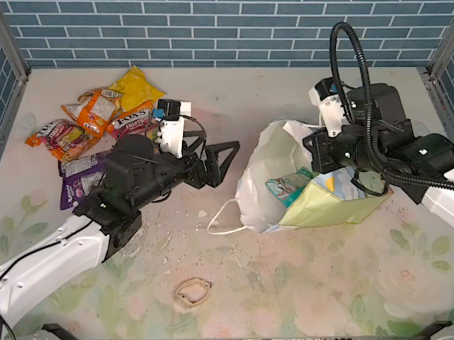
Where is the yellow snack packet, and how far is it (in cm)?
(136, 90), 115.7 cm
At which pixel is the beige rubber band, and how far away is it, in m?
(183, 303), 0.820 m
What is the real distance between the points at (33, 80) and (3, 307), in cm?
88.9
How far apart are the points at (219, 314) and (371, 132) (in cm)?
48.2
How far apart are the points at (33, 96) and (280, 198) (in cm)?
73.9
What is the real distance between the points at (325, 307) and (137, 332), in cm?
36.1
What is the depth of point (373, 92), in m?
0.58
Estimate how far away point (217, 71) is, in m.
1.27
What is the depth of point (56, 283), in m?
0.53
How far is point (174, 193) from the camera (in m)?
1.00
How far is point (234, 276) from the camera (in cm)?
87.0
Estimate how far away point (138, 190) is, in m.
0.66
